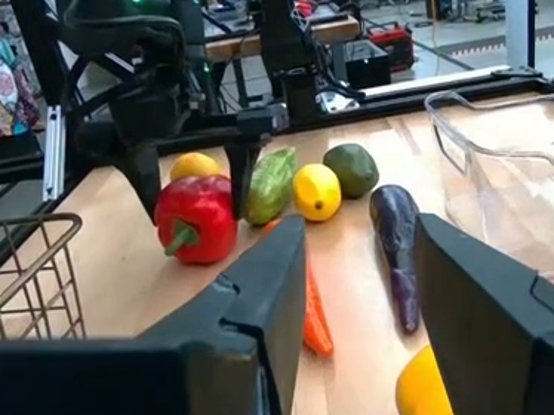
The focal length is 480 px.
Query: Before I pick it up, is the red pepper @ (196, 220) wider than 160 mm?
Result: no
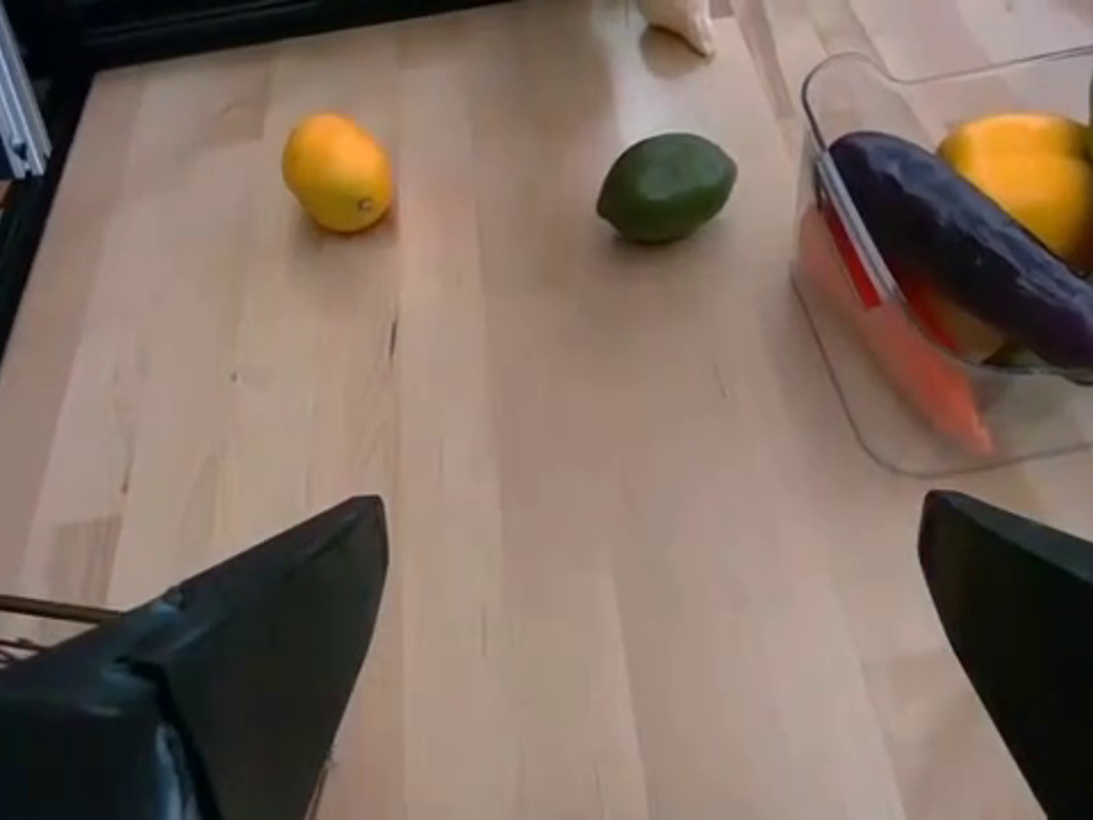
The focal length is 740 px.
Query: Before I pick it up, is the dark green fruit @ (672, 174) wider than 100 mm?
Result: no
